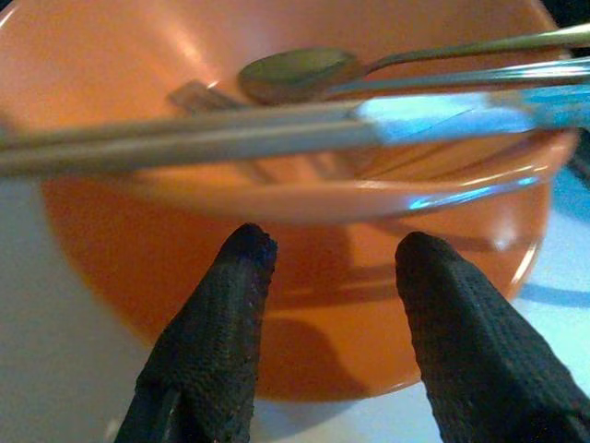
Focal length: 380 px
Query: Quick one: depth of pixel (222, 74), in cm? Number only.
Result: 17.4
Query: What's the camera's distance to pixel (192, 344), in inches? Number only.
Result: 2.5
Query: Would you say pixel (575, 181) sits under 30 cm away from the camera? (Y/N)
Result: Y
